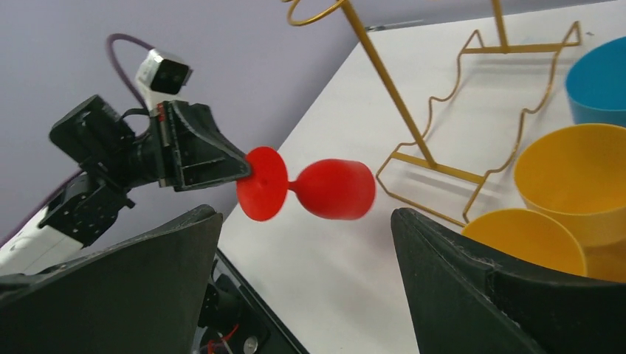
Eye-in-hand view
[request] Coming at the blue cup at (596,75) from the side nearest the gripper: is that from the right or left in the image?
[reply] Left
[request] Relative to the blue cup at (596,75), does the gripper go away from or toward it when sliding slightly left in the camera's view?
[reply] Away from
[request] Should a stitched panorama frame go on the right or left edge to reveal more space on the side of the gripper opposite the yellow cup at (518,231)?
[reply] Left
[request] Camera's-eye view: which sideways move, right or left, would carry the gripper clear of the yellow cup at (518,231)?
[reply] Left
